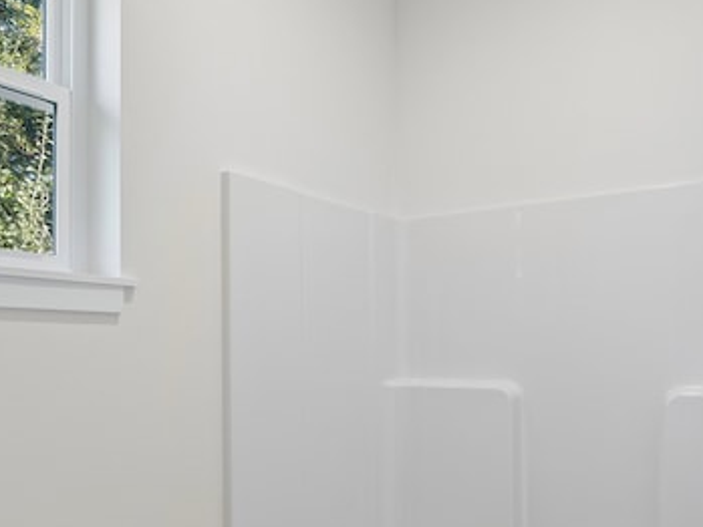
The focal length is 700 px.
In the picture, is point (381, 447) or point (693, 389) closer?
point (693, 389)

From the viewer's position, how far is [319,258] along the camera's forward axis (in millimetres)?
2159

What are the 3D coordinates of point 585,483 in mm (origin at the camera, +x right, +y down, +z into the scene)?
(716, 676, 2046)

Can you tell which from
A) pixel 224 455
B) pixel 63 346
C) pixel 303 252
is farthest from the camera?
pixel 303 252

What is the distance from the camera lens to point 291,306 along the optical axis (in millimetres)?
2034

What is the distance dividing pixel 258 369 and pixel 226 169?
1.76 feet

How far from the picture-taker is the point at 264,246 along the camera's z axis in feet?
6.42

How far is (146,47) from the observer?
67.9 inches

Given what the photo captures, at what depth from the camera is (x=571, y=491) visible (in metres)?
2.07

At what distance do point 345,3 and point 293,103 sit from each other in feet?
1.63

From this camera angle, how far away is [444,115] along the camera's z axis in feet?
8.32

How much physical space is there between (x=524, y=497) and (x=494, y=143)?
1.18m

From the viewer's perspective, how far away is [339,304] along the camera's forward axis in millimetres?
2223

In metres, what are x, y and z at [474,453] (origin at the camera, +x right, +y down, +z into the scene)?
(0.41, 0.63, 2.24)

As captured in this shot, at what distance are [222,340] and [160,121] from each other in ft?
1.83

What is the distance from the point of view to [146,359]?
1.63 m

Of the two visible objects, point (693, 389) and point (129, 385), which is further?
point (693, 389)

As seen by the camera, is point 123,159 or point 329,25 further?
point 329,25

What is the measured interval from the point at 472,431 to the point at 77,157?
1431 mm

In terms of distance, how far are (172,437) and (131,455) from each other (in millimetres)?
119

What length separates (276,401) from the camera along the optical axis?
1943 millimetres

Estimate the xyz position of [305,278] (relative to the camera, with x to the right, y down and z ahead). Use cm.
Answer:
(-14, 5, 210)

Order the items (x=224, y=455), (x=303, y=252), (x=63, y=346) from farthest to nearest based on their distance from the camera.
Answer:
(x=303, y=252), (x=224, y=455), (x=63, y=346)
